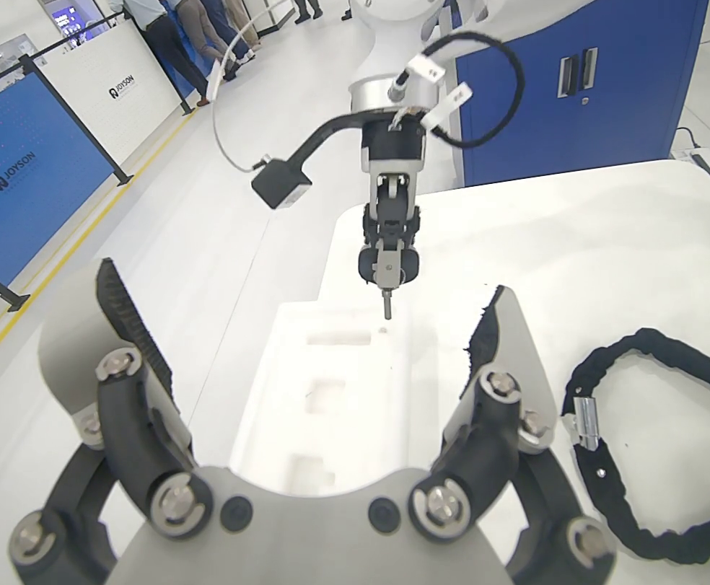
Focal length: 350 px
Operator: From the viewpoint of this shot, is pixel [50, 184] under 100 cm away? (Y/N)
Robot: N
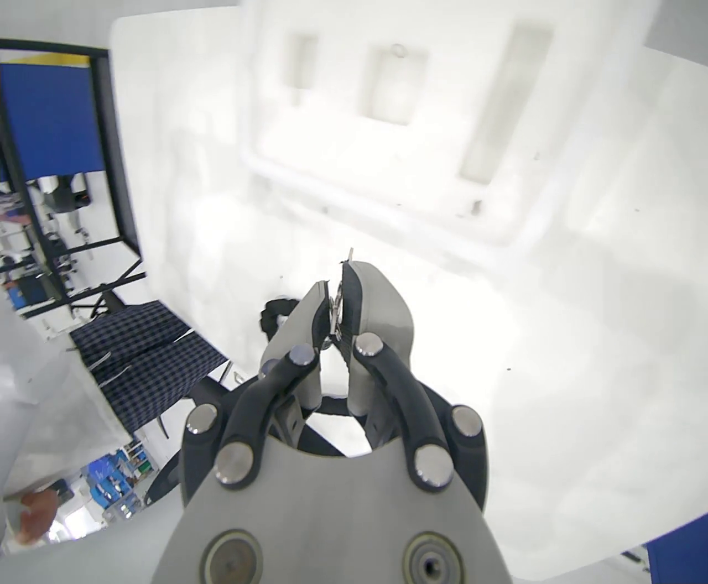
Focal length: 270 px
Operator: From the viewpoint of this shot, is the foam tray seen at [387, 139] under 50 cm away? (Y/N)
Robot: Y
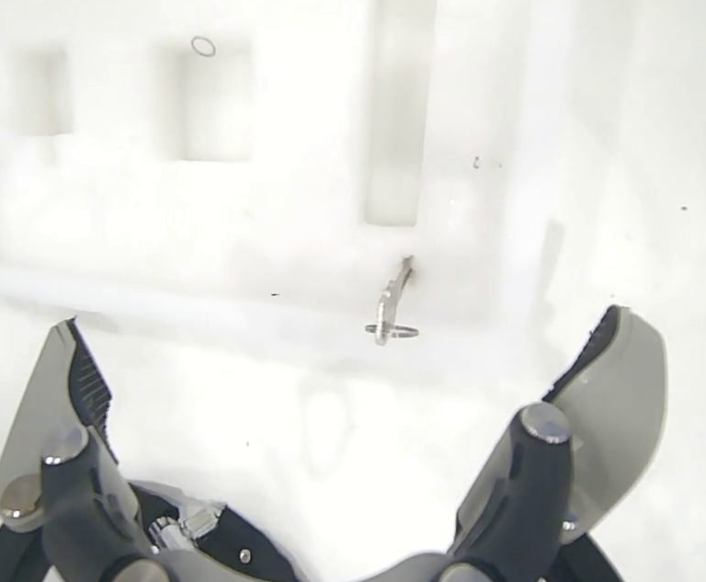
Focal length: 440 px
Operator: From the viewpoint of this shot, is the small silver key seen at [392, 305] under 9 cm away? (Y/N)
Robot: N
